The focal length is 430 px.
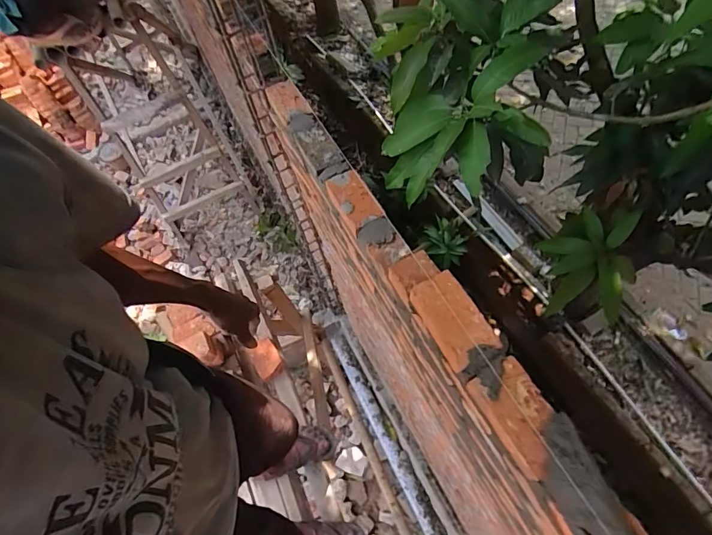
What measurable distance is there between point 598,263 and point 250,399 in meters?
1.357

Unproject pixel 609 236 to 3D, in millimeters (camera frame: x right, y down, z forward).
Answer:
(956, -116, 1606)

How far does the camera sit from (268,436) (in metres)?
0.742

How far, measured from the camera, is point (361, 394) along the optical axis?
2.568m

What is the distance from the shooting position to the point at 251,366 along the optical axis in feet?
4.267

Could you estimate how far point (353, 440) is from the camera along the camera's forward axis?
2523 millimetres

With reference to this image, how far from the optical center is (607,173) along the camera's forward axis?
1664mm

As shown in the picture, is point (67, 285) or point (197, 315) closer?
point (67, 285)

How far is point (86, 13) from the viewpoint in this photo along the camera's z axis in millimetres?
1604

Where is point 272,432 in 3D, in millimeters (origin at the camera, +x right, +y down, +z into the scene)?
(-148, 294, 758)

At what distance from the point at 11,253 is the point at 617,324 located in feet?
9.565

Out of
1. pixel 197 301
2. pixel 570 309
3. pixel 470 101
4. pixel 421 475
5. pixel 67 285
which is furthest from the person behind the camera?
pixel 570 309

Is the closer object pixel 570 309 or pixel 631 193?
pixel 631 193

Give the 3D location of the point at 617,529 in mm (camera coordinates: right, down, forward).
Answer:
(305, 305, 498)

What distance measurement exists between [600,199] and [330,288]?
141.2cm

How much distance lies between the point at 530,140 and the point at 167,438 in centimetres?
76.3

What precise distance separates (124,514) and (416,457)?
7.411 feet

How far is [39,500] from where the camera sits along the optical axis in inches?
6.95

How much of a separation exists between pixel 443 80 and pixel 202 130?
6.519 ft

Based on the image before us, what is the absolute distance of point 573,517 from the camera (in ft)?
1.752

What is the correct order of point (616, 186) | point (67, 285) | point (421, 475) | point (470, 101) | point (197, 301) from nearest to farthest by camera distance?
1. point (67, 285)
2. point (197, 301)
3. point (470, 101)
4. point (616, 186)
5. point (421, 475)

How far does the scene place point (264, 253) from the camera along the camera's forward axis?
9.374ft

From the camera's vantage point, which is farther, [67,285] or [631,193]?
[631,193]
